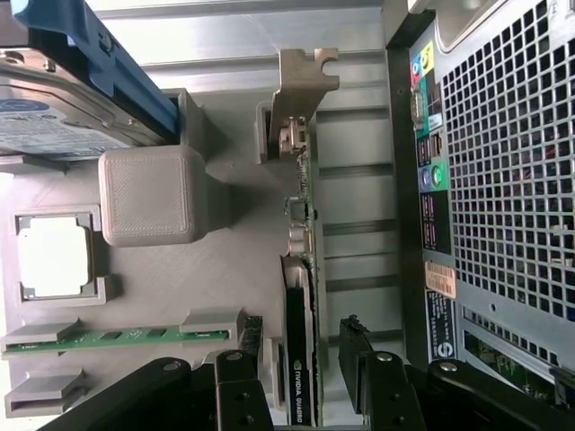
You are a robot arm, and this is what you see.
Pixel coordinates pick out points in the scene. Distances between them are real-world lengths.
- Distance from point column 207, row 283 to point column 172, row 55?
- Roughly 159 mm
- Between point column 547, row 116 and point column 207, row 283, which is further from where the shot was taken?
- Point column 207, row 283
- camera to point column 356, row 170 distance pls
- Roughly 248 mm
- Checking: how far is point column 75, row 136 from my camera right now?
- Roughly 169 mm
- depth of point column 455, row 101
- Roughly 182 mm
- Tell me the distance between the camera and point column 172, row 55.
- Roughly 243 mm
